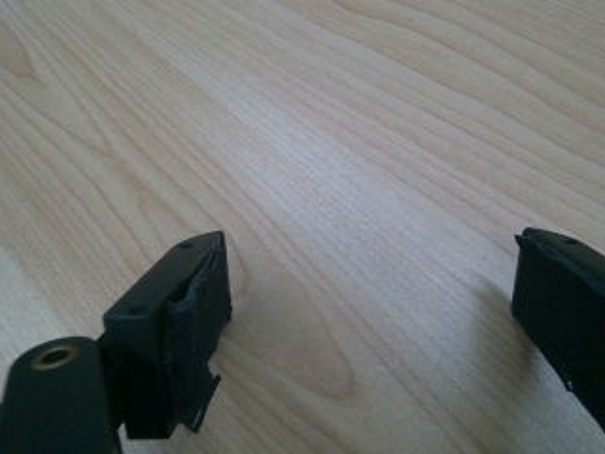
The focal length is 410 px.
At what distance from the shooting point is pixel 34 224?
0.12m

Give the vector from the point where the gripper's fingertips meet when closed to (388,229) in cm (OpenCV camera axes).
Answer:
(0.6, -0.6, 0.5)

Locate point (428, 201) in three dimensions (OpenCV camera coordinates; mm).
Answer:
(37, -8, 120)

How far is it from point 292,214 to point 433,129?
5.6 centimetres

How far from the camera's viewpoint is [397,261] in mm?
111

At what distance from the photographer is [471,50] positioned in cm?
15.0

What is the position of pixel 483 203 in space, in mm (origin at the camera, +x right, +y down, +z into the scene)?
(54, -7, 118)

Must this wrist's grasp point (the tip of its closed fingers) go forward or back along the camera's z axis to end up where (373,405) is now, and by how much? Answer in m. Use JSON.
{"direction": "back", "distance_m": 0.017}

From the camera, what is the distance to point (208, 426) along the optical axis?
0.312ft

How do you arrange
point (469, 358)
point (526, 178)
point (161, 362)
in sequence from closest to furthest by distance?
point (161, 362) → point (469, 358) → point (526, 178)

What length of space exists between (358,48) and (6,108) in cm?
12.5

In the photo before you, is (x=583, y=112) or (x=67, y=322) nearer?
(x=67, y=322)

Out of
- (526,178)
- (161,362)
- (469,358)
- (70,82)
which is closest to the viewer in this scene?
(161,362)

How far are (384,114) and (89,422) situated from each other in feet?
0.39

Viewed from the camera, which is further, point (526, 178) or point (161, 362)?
point (526, 178)

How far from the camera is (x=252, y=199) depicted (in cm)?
12.4

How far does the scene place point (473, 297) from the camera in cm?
10.5

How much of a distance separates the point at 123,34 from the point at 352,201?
116mm

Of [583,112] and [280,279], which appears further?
[583,112]

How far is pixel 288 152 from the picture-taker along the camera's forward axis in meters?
0.13

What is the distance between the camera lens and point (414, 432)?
9.1 cm

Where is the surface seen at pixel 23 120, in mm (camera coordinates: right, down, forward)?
(-93, -36, 145)

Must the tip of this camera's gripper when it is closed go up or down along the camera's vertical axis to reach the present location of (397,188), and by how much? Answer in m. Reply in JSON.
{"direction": "up", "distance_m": 0.018}

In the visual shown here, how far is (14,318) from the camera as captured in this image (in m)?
0.11

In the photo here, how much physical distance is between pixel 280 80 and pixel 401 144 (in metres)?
0.05

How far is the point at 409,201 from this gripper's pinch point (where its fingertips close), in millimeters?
21

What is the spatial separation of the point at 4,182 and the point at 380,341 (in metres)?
0.12
